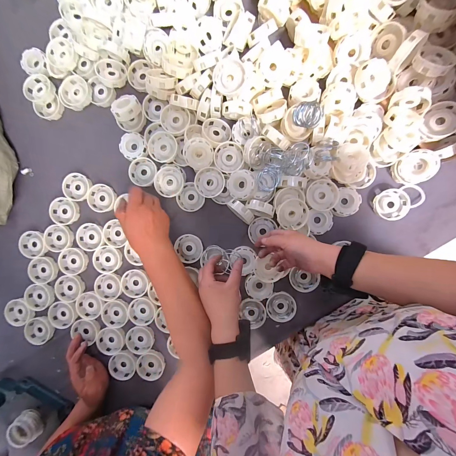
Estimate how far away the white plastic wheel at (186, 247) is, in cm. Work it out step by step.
Edge pixels: (188, 234), (188, 263)
Real size ~ 6.5 cm
Size in pixels = 263 - 234 = 29 px
Focal length ~ 230 px
Depth = focal length * real size / size in pixels = 230 * 6.5 / 29 = 51.6 cm
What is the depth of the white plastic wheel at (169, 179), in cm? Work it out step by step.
Edge pixels: (169, 164), (169, 198)
Real size ~ 7.2 cm
Size in pixels = 198 - 164 = 34 px
Depth = focal length * real size / size in pixels = 230 * 7.2 / 34 = 48.7 cm
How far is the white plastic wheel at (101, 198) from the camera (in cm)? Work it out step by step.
Edge pixels: (86, 197), (116, 197)
Real size ~ 6.8 cm
Size in pixels = 116 - 86 = 30 px
Depth = focal length * real size / size in pixels = 230 * 6.8 / 30 = 52.1 cm
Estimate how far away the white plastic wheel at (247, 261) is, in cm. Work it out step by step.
Edge pixels: (239, 246), (251, 273)
Real size ~ 6.3 cm
Size in pixels = sqrt((251 - 239)**2 + (273 - 246)**2) = 30 px
Depth = focal length * real size / size in pixels = 230 * 6.3 / 30 = 48.3 cm
